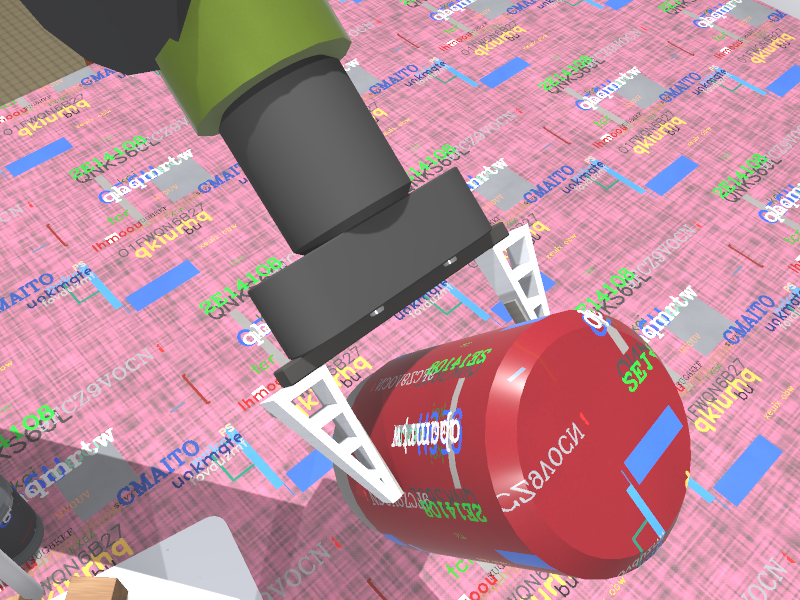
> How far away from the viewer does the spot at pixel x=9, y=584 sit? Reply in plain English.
The distance from the camera to the spot at pixel x=9, y=584 is 506 mm.
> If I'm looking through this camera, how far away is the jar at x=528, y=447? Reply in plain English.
From the viewpoint of this photo, the jar at x=528, y=447 is 208 mm away.
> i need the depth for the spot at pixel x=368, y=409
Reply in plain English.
Along the camera's viewing axis, the spot at pixel x=368, y=409 is 278 mm out.
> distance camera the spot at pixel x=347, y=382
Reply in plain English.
Along the camera's viewing axis, the spot at pixel x=347, y=382 is 647 mm out.
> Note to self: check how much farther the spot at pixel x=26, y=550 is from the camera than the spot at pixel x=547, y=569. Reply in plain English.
The spot at pixel x=26, y=550 is farther from the camera than the spot at pixel x=547, y=569 by 329 mm.
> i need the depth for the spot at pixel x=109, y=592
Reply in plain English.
In camera coordinates, the spot at pixel x=109, y=592 has a depth of 512 mm.
